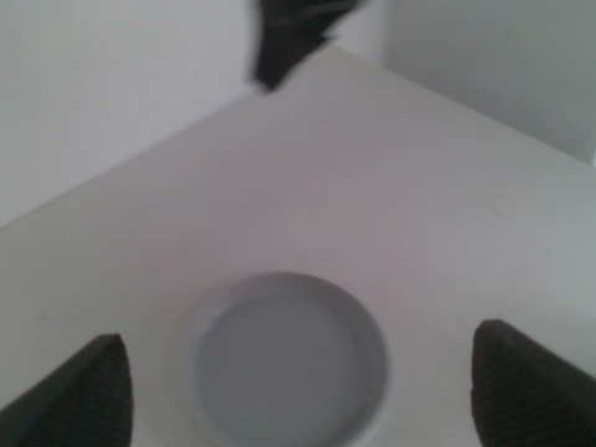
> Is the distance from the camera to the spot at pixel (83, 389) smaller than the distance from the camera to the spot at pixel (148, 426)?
Yes.
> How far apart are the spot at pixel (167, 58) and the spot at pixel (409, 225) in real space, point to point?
35.0 centimeters.
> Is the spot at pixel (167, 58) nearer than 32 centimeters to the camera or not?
No.
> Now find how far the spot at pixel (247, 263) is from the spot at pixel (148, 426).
19.9 centimeters.
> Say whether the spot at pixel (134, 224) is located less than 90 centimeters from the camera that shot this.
Yes.
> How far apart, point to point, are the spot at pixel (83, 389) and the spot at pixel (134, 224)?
58.3 centimeters.
